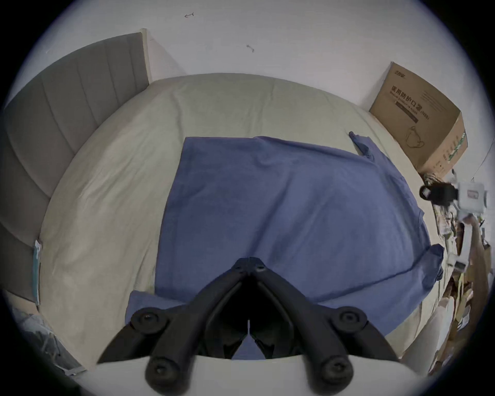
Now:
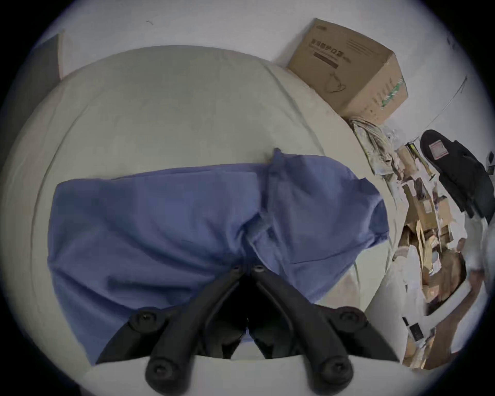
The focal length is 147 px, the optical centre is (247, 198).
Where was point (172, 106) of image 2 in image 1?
[347, 182]
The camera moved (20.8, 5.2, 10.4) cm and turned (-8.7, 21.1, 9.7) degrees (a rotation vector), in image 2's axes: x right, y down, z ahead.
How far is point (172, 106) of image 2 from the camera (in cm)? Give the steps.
Same point in image 1: (347, 182)
Lens distortion: too large to triangulate
Estimated depth ≈ 18.6 cm
